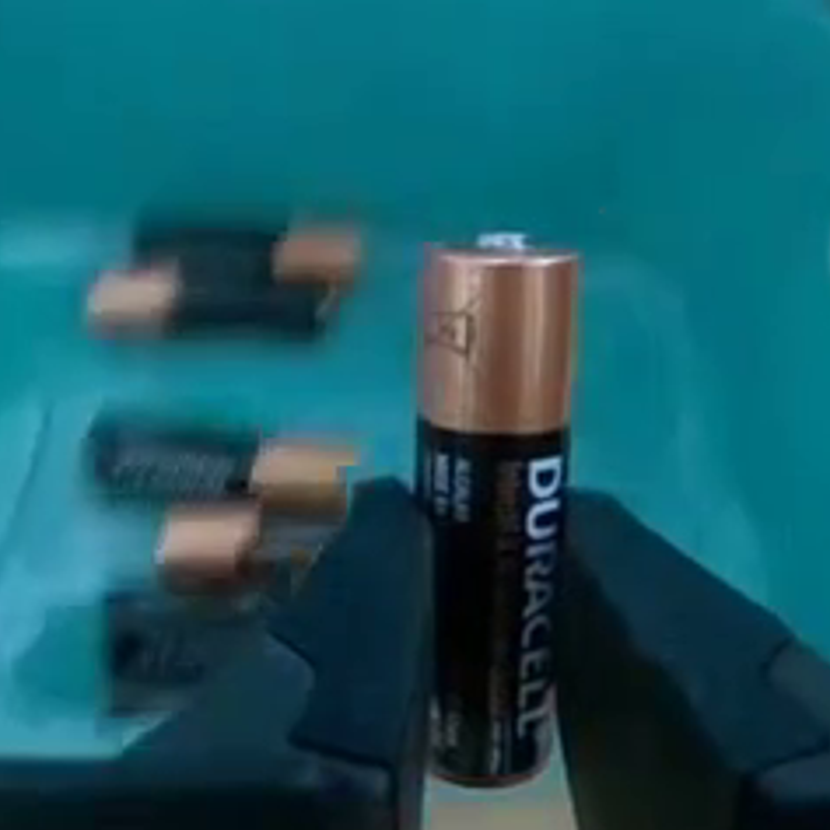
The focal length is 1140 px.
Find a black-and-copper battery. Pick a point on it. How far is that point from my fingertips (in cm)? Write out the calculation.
Where the fingertips would meet: at (491, 551), depth ≈ 11.0 cm
Black-and-copper battery: at (495, 499), depth ≈ 9.2 cm
Ahead = object depth - fingertip depth = 9.2 - 11.0 = -1.8 cm
Right of the fingertips ≈ -0.1 cm
Down from the fingertips ≈ -0.7 cm
Distance = sqrt(ahead^2 + right^2 + down^2) = sqrt((-1.8)^2 + (-0.1)^2 + (-0.7)^2) = 1.9 cm
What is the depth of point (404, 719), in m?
0.065
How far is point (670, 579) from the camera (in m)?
0.083
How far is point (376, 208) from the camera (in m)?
0.262
